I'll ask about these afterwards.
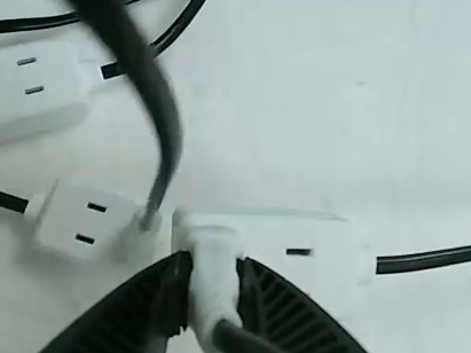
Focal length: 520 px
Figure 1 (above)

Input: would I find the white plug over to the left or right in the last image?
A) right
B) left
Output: B)
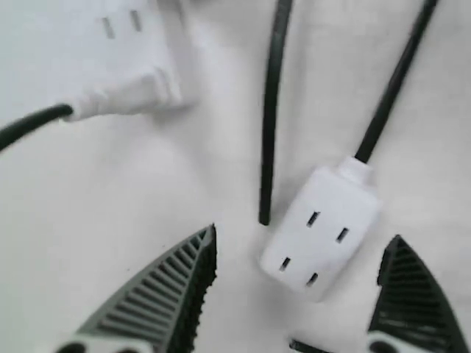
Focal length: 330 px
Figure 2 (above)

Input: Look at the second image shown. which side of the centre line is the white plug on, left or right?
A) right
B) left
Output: A)
